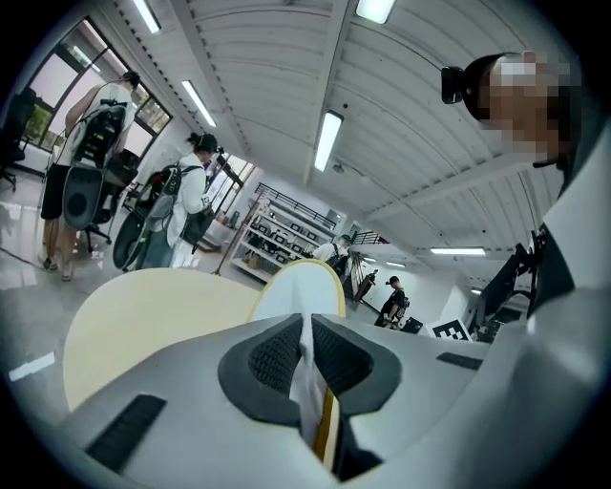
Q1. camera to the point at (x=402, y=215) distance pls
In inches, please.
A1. 116.6 in from the camera.

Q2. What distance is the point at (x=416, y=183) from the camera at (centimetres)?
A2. I'd say 192.8 cm.

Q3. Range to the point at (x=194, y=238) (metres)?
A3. Close to 1.357 m.

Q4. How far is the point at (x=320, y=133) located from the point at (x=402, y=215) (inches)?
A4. About 98.0 in.

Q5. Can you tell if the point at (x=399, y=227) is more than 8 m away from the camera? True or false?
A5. false

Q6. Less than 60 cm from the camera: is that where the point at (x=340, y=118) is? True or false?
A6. false

